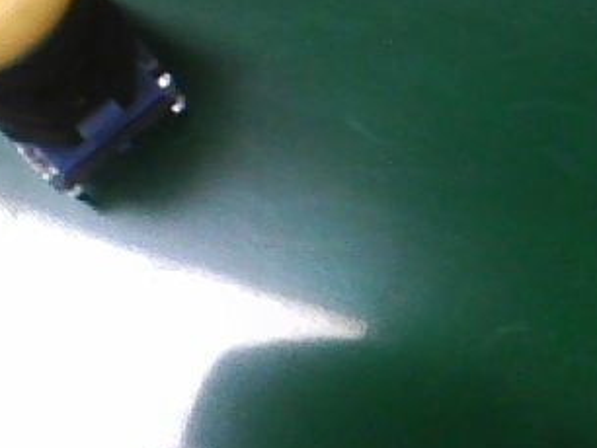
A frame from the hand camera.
Q1. What's the depth to the spot at column 118, row 189?
A1. 19.6 centimeters

Q2. Tell me how far into the scene the spot at column 568, row 320 sits, measured from the camera.
A2. 19.1 centimeters

Q3. How far is the spot at column 264, row 170 from where the picture was taken?
A3. 19.7 centimeters

Q4. What distance is the spot at column 326, row 189 from the camera at?
A4. 19.6 centimeters

Q5. So how far away from us is the spot at column 412, row 28 in this picture?
A5. 20.1 centimeters

